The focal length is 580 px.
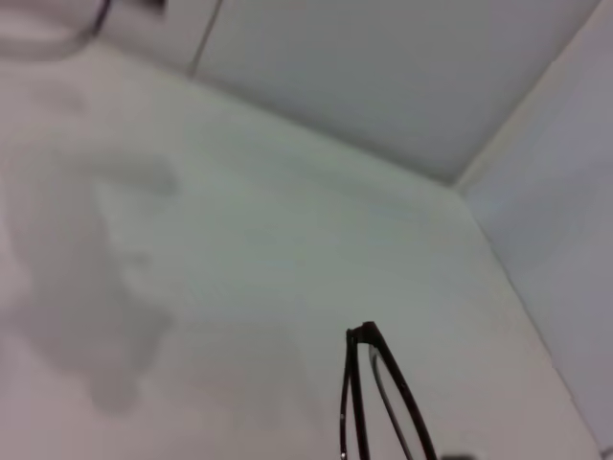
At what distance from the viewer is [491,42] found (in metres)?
0.643

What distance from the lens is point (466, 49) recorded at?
642mm

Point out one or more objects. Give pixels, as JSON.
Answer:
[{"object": "black glasses", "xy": [356, 402]}]

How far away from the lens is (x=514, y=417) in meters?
0.462

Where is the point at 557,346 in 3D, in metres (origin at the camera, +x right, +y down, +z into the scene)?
(0.229, 0.108, 0.548)

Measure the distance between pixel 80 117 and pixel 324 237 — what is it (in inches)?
8.92

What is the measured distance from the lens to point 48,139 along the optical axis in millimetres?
433

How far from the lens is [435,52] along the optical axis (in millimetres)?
635

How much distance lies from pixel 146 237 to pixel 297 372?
5.51 inches

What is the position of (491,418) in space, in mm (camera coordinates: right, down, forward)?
(137, 143, 448)

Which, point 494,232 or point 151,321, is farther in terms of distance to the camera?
point 494,232

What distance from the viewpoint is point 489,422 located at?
0.443 meters

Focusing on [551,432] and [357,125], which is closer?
[551,432]

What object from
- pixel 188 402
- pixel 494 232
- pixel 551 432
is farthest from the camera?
pixel 494 232

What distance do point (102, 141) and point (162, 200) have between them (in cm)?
7.4

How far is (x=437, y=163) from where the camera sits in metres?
0.739

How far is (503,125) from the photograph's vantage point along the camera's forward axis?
0.715 m

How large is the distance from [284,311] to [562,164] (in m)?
0.369
